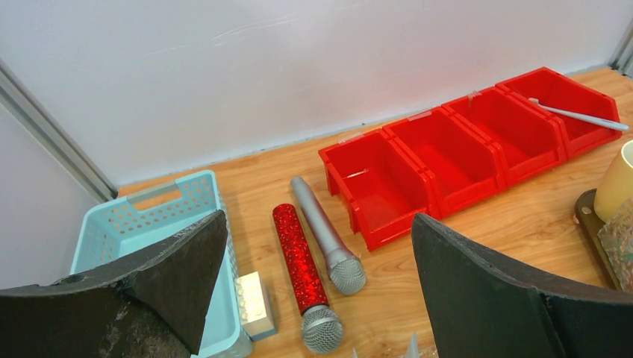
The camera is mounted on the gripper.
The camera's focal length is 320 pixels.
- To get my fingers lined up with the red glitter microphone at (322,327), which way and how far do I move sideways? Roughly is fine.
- Right: 1 mm.
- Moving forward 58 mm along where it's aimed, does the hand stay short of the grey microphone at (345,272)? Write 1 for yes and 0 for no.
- 1
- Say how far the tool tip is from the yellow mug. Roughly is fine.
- 447 mm.
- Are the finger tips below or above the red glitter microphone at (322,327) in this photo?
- Above.
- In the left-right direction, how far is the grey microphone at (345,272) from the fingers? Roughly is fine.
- Right: 32 mm.
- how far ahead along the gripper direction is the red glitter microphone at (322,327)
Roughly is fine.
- 22 mm.
